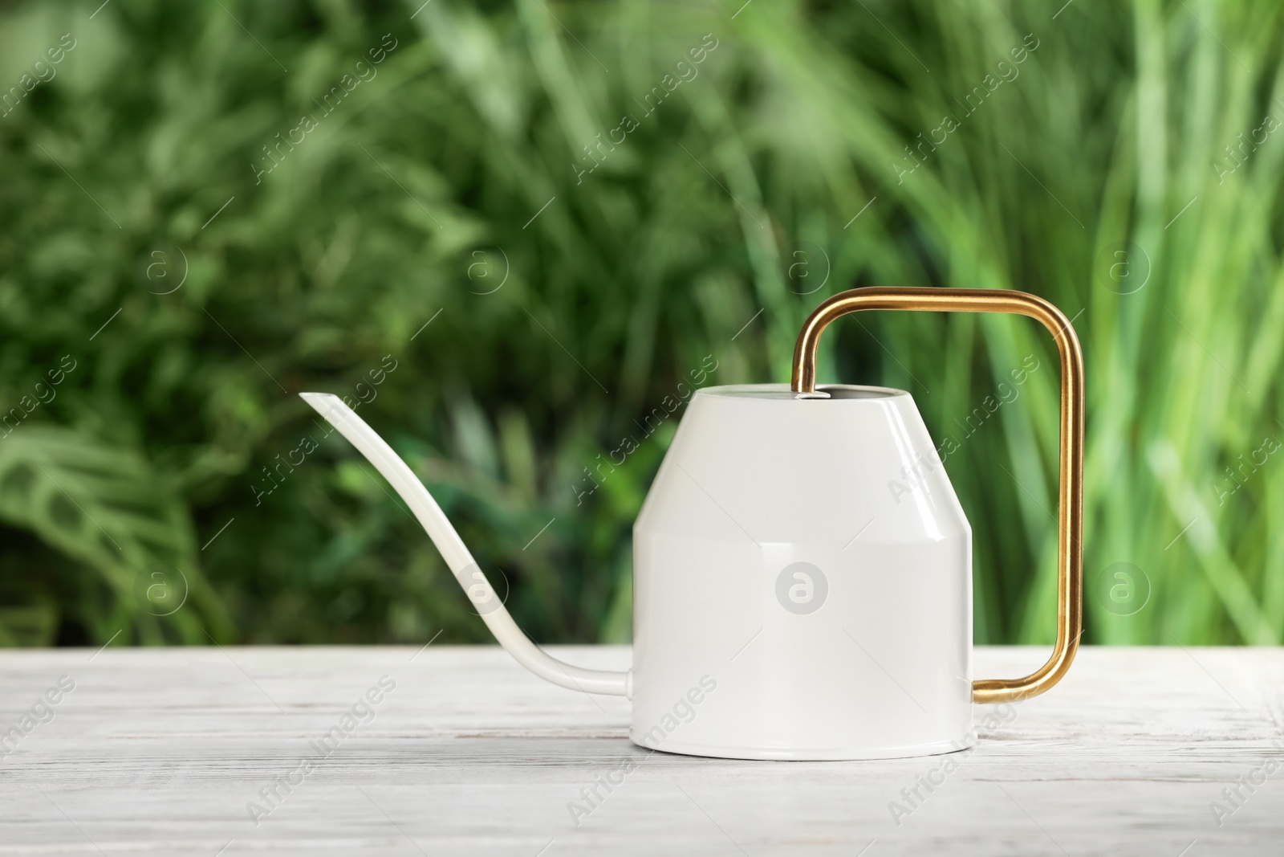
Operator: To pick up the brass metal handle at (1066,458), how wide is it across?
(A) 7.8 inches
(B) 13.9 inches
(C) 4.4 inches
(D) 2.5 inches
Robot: C
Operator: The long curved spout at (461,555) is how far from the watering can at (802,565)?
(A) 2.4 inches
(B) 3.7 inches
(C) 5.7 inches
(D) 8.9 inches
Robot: C
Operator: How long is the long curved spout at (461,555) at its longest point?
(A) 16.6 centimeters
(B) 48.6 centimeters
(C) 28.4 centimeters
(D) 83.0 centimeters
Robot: A
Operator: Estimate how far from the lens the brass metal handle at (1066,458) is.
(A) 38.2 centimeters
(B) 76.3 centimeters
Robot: B
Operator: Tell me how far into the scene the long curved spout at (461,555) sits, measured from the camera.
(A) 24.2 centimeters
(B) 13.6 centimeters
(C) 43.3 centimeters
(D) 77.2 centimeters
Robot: D
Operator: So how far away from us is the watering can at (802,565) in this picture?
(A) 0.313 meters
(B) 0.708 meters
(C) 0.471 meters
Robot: B
